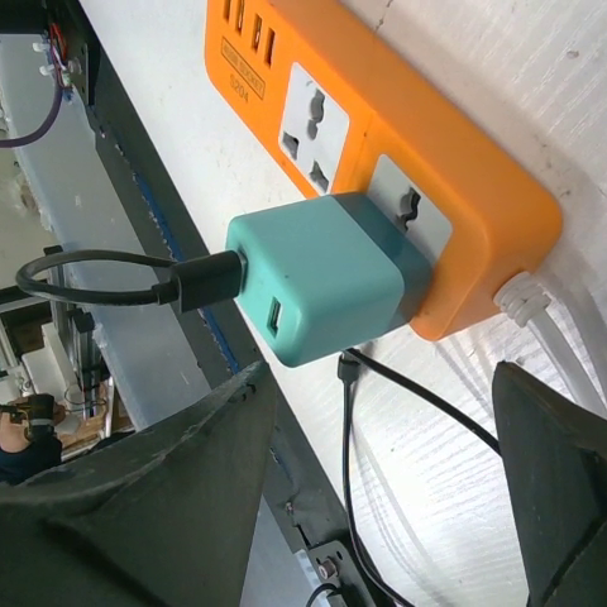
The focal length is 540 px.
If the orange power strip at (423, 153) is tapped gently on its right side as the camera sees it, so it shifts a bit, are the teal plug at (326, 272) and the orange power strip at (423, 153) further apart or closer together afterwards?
closer together
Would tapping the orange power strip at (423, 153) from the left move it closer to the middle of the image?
no
